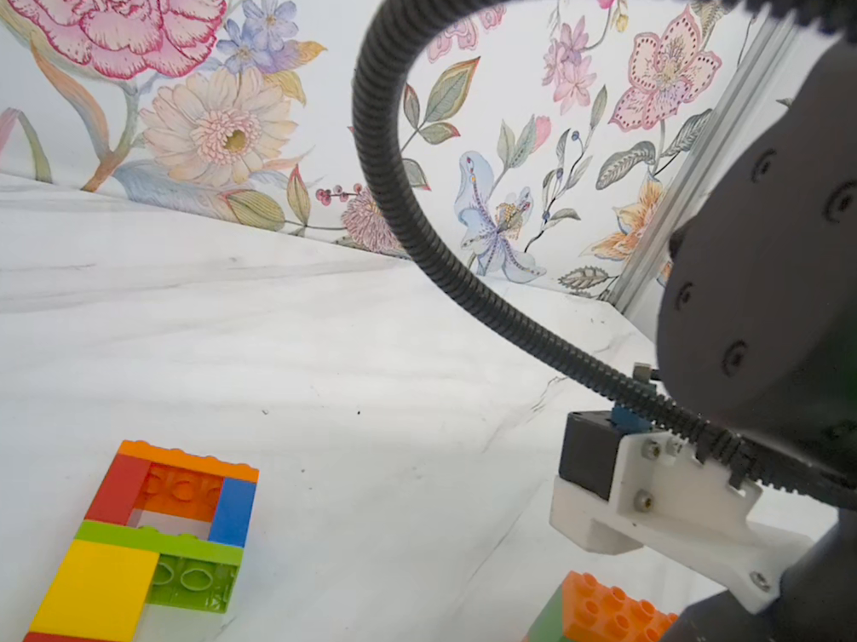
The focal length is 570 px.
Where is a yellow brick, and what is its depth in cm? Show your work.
Location: (93, 603)
Edge pixels: (87, 637), (101, 544)
Span in pixels = √((101 - 87)² + (637 - 544)²) = 94 px
True span ≈ 3.4 cm
Depth = focal length × true span / span in pixels = 570 × 3.4 / 94 = 20.6 cm
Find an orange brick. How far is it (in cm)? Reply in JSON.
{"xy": [615, 624], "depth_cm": 26.3}
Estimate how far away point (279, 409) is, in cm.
38.4
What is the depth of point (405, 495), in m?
0.368
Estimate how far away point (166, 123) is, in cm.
53.6
